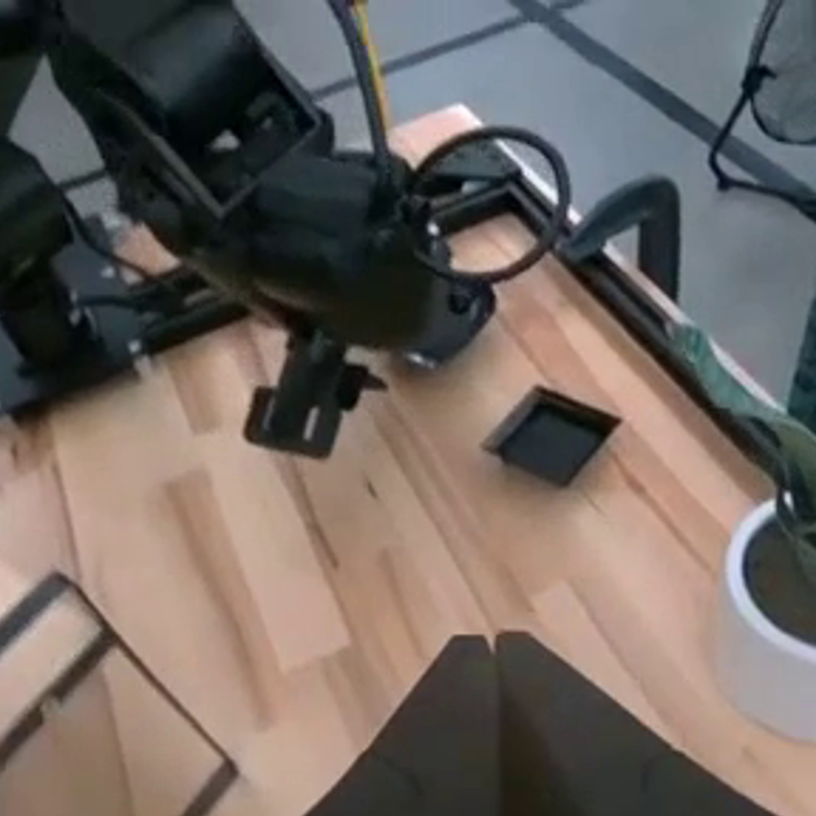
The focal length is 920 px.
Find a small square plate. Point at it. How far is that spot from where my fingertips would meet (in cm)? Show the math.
Where the fingertips would meet: pixel (495, 673), depth ~ 10.9 cm
Small square plate: pixel (556, 434), depth ~ 56.1 cm
Forward = object depth - fingertip depth = 56.1 - 10.9 = 45.2 cm
Right of the fingertips ~ 8.1 cm
Down from the fingertips ~ -6.8 cm
Total distance = sqrt(forward**2 + right**2 + down**2) = sqrt(45.2**2 + 8.1**2 + (-6.8)**2) = 46.4 cm
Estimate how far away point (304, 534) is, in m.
0.555
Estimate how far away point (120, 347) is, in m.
0.664
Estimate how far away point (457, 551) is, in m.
0.528
